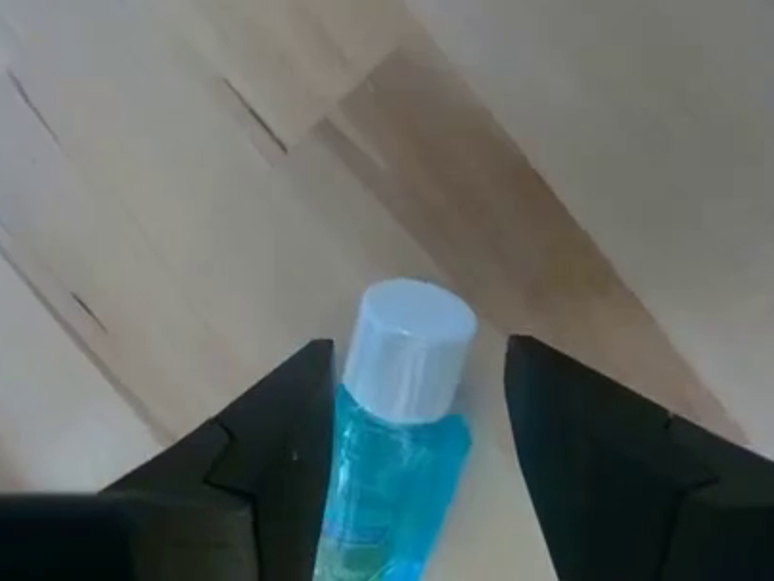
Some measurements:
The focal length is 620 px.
Operator: How far apart are the fingertips and the small blue bottle at (389, 451)? Reply in plain English.
Robot: From the fingertips, the distance to the small blue bottle at (389, 451) comes to 28 mm.
